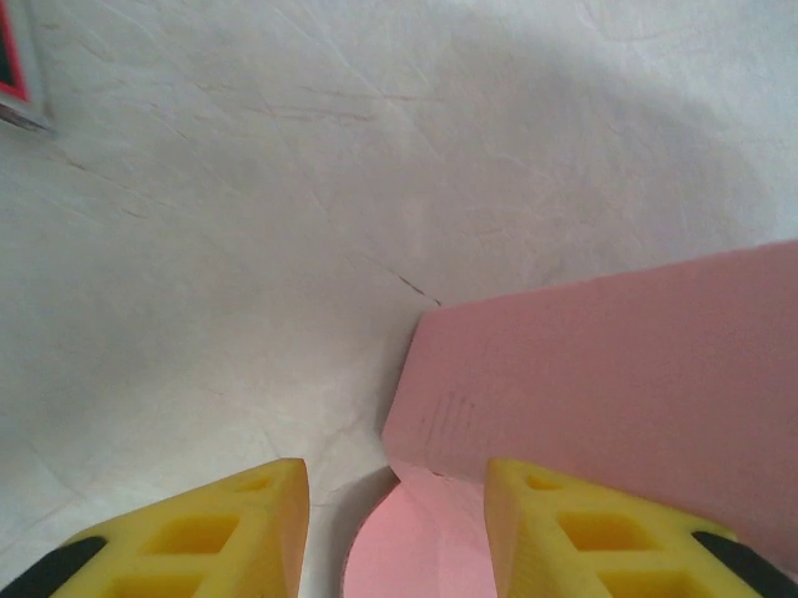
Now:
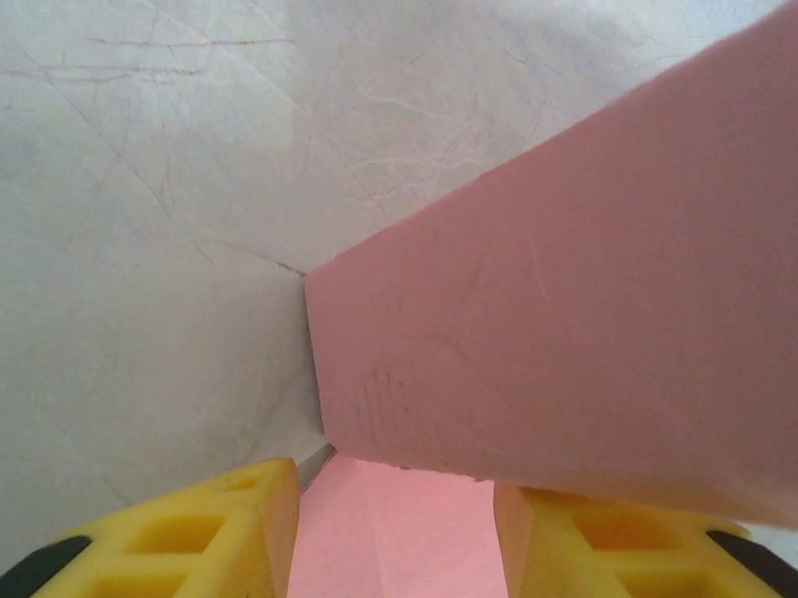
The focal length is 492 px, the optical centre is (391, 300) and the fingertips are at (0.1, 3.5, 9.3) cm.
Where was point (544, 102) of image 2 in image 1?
[631, 172]
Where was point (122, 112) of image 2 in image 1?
[314, 145]
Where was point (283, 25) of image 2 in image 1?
[437, 87]
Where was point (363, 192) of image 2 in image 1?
[472, 230]
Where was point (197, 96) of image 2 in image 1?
[366, 137]
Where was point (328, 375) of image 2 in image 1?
[413, 384]
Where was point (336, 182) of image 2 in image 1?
[453, 219]
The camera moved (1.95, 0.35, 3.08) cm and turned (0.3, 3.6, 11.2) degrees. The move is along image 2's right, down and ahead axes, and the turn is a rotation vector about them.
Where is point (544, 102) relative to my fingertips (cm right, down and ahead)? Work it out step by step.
Match in image 1: (631, 172)
Lens distortion: small
Corrected for the turn = (631, 172) rotated by (-0.3, -3.6, -11.2) degrees = (566, 138)
Disparity in y = 138 − 102 = 36 px
Pixels from centre = 138 − 300 = -162 px
Depth = (focal length × move down − pixels from centre × move ahead) ÷ disparity = (492 × 0.35 − (-162) × 3.08) ÷ 36 = (172.2 − (-498.96)) ÷ 36 = 671.16 ÷ 36 = 18.6 cm
Right of the camera = (x − centre x) × depth ÷ focal length = (544 − 391) × 18.6 ÷ 492 = 5.8 cm
Down from the camera = (y − centre y) × depth ÷ focal length = (102 − 300) × 18.6 ÷ 492 = -7.5 cm
From the fingertips = (right, down, depth) − fingertips = (5.8, -7.5, 18.6) − (0.1, 3.5, 9.3) = (5.7, -11.0, 9.3) cm
Between the fingers? no
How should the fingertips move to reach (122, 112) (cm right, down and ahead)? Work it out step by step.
Match in image 1: (314, 145)
Lens distortion: small
Corrected for the turn = (314, 145) rotated by (-0.3, -3.6, -11.2) degrees = (253, 167)
Disparity in x = 253 − 122 = 131 px
Pixels from centre = 253 − 391 = -138 px
Depth = (focal length × move right − pixels from centre × move ahead) ÷ disparity = (492 × 1.95 − (-138) × 3.08) ÷ 131 = (959.4 − (-425.04)) ÷ 131 = 1384.44 ÷ 131 = 10.6 cm
Right of the camera = (x − centre x) × depth ÷ focal length = (122 − 391) × 10.6 ÷ 492 = -5.8 cm
Down from the camera = (y − centre y) × depth ÷ focal length = (112 − 300) × 10.6 ÷ 492 = -4.1 cm
From the fingertips = (right, down, depth) − fingertips = (-5.8, -4.1, 10.6) − (0.1, 3.5, 9.3) = (-5.9, -7.6, 1.3) cm
Between the fingers? no
